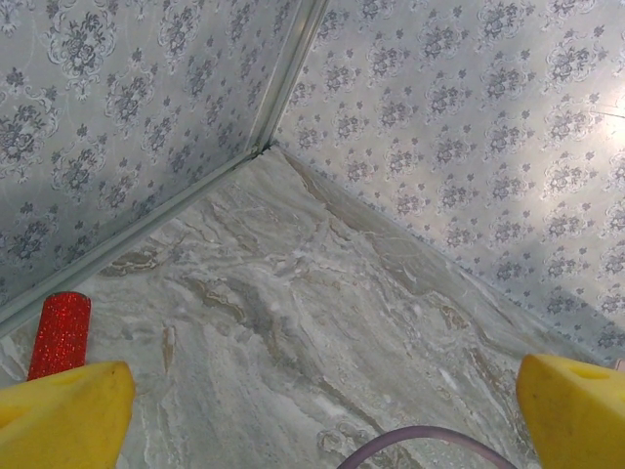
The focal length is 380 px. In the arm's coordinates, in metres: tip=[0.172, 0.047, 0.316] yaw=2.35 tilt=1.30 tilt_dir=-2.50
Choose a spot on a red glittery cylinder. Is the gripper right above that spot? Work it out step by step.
Red glittery cylinder: at (61, 332)
Going straight down, the gripper lands: below the image
Error right in the image ≈ -0.121 m
Error up in the image ≈ 0.138 m
Image right, in the arm's axes = (cos(yaw), sin(yaw)) = (cos(2.35), sin(2.35)) = (-0.703, 0.711)
Image up, in the arm's axes = (-sin(yaw), cos(yaw)) = (-0.711, -0.703)
Move = error right * image right + error up * image up = -0.121 * (-0.703, 0.711) + 0.138 * (-0.711, -0.703) = (-0.013, -0.183) m
New position = tip + move = (0.172, 0.047) + (-0.013, -0.183) = (0.159, -0.136) m
Length of the move = sqrt((-0.013)^2 + (-0.183)^2) = 0.183 m
Lined up (within 0.02 m)? 0.183 >= 0.02, so no
